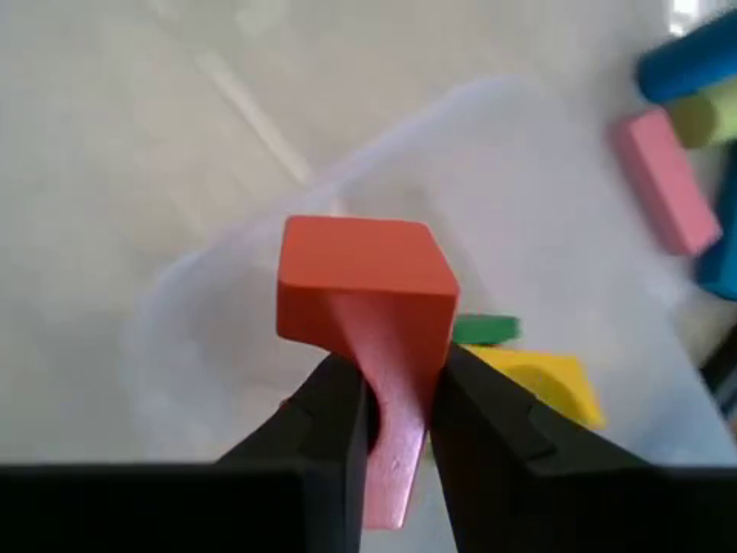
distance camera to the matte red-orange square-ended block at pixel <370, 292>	8 cm
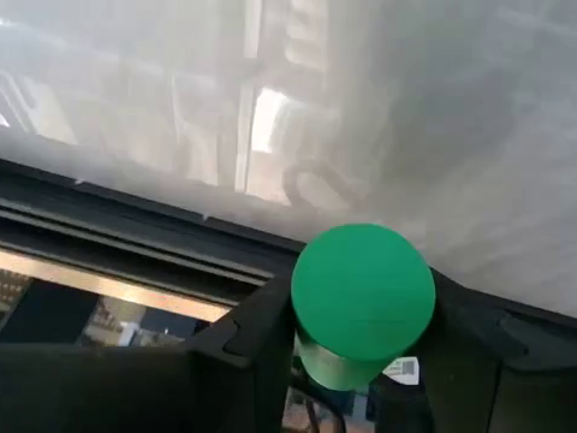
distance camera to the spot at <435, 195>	13 cm
